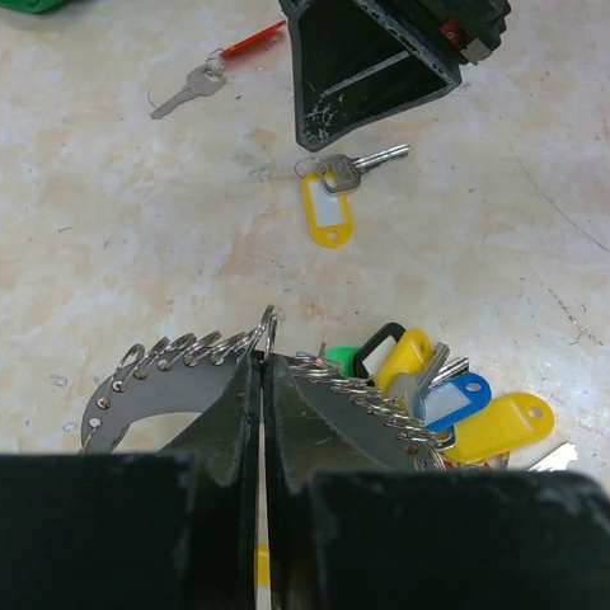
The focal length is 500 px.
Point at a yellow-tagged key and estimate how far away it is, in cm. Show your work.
Location: (412, 355)
Endpoints: (391, 354), (417, 371)
Size in pixels = sqrt((417 - 391)^2 + (371 - 354)^2) = 31 px
Real size ≈ 1.3 cm
Distance from the camera = focal length * real size / size in pixels = 500 * 1.3 / 31 = 21.0 cm
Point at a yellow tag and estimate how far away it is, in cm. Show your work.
Location: (516, 420)
Endpoints: (457, 441), (549, 408)
Size in pixels = sqrt((549 - 457)^2 + (441 - 408)^2) = 98 px
Real size ≈ 4.2 cm
Distance from the camera = focal length * real size / size in pixels = 500 * 4.2 / 98 = 21.4 cm
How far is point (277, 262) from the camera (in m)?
0.256
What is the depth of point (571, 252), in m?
0.233
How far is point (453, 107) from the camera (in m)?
0.277
